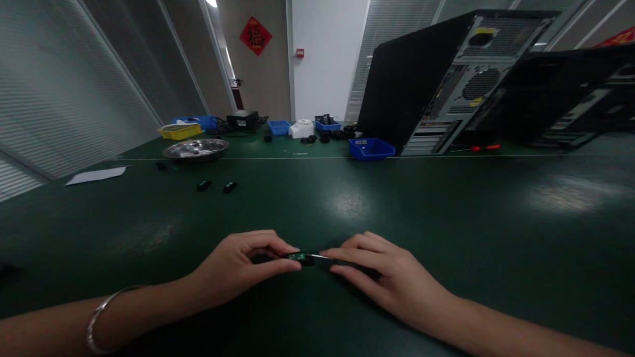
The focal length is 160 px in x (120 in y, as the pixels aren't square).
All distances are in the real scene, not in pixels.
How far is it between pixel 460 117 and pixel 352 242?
1.976 ft

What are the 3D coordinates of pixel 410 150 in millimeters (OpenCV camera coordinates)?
(326, -131, 592)

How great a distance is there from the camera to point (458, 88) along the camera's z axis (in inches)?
17.23

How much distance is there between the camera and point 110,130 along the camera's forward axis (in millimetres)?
1411

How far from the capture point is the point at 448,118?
0.508 meters

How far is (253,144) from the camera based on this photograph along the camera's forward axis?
2.168 feet

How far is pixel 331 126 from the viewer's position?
796 millimetres

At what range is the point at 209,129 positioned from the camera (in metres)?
0.775

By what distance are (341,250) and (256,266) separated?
10.1 centimetres

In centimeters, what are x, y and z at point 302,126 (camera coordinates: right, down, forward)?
(-7.0, -31.8, 72.0)

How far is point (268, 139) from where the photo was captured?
687 mm

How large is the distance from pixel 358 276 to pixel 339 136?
667 millimetres

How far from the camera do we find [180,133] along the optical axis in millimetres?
657

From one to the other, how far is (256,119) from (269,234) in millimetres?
902

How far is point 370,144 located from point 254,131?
0.580m

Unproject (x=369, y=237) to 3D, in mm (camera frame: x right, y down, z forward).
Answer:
(68, 103, 223)

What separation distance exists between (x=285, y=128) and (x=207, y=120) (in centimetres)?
46.7

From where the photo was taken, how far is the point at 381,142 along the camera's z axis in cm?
61.0
